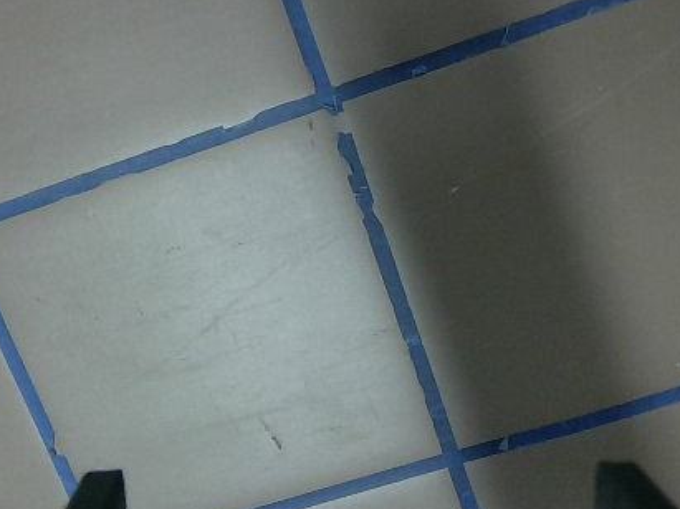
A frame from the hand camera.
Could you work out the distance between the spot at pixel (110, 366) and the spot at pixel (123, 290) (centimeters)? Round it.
About 5 centimeters apart.
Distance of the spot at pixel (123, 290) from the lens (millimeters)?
Approximately 463 millimeters.
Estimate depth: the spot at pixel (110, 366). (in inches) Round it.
Around 19 inches.
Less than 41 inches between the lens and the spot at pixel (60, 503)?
yep
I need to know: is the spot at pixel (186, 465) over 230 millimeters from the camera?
yep
